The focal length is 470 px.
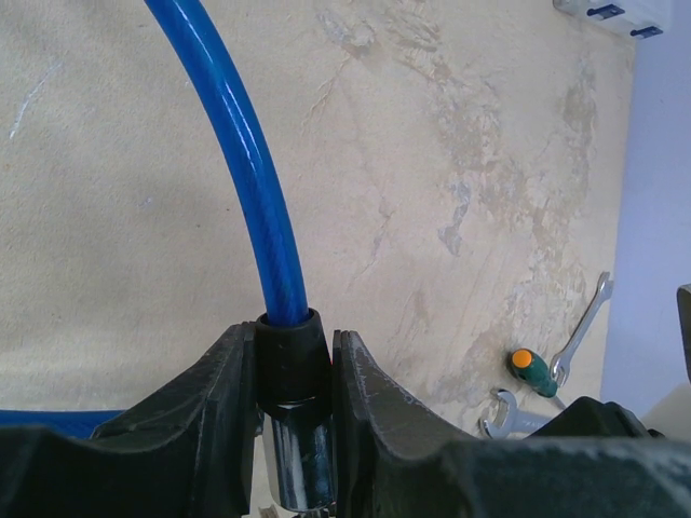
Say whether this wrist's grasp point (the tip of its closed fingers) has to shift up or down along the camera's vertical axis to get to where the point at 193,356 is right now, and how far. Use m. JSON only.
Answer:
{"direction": "down", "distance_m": 0.023}

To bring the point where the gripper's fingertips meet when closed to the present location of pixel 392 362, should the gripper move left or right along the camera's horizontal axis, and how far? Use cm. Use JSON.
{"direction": "right", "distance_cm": 4.7}

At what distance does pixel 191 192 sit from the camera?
0.720 ft

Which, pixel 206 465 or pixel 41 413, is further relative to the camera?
pixel 41 413

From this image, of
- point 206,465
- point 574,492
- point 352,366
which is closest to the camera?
point 574,492

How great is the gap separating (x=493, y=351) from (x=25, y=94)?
38.2 cm

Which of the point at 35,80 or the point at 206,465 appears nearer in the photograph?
the point at 206,465

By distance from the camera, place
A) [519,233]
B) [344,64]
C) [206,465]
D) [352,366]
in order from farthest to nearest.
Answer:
[519,233], [344,64], [352,366], [206,465]

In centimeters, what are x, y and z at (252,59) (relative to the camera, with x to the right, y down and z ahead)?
(-4.8, -10.2, 23.7)

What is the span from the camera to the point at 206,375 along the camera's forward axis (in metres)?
0.098

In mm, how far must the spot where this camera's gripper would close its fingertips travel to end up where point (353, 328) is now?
154

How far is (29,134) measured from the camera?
17.3 cm

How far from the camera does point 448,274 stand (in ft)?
1.196

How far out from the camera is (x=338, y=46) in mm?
275

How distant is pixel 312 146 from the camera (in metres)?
0.266

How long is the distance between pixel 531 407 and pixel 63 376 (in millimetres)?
430

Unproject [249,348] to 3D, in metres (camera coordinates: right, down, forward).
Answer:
(-0.025, 0.023, 0.120)

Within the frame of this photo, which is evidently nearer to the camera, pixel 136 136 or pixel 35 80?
pixel 35 80

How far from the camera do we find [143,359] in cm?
20.9

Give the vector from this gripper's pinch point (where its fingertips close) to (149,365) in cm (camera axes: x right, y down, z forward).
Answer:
(-7.6, 2.4, 6.3)

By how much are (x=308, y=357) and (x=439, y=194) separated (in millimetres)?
245

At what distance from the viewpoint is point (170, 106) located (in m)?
0.210

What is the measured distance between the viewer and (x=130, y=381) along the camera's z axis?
20.6 centimetres

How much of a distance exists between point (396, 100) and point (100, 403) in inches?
9.75

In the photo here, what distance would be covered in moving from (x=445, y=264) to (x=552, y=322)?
20.2 cm

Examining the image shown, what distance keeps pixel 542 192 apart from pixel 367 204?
240 mm

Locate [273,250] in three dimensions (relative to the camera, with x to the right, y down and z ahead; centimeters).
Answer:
(-2.0, -0.2, 12.5)
